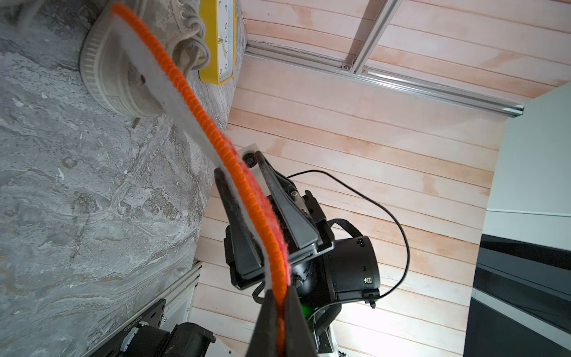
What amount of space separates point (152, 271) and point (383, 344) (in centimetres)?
71.8

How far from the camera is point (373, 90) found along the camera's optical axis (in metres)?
0.691

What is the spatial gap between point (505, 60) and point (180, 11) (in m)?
0.772

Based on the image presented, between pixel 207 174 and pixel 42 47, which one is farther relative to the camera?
pixel 207 174

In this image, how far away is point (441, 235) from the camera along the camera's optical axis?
2.204ft

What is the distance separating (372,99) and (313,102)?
8.09 inches

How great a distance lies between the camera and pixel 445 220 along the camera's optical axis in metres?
0.674

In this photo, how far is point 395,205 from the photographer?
0.680 metres

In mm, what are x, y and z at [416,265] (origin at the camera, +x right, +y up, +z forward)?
(457, -259, 668)

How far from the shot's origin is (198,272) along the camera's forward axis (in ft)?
2.168

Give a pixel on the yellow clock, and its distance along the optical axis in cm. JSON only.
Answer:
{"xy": [221, 40], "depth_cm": 38.3}

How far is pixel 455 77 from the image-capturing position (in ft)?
2.011

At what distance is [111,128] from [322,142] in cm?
57.3

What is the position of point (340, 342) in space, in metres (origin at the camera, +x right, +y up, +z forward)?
(0.197, -0.488, 0.650)

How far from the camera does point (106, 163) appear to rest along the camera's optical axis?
0.818ft

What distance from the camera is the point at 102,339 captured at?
30.8cm

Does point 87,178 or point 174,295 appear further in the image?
point 174,295
